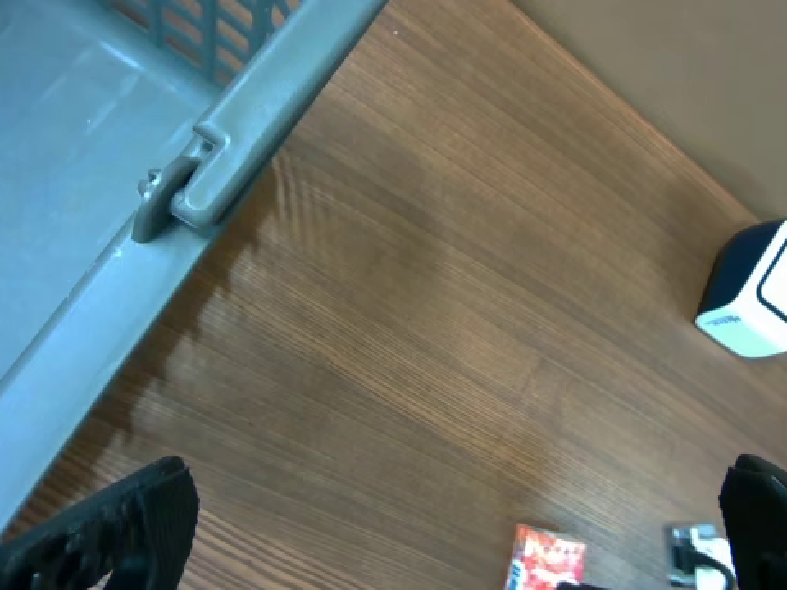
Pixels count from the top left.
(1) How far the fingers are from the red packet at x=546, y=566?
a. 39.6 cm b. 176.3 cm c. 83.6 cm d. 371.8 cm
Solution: a
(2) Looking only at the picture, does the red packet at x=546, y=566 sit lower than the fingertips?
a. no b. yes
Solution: b
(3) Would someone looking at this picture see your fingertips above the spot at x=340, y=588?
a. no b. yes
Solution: b
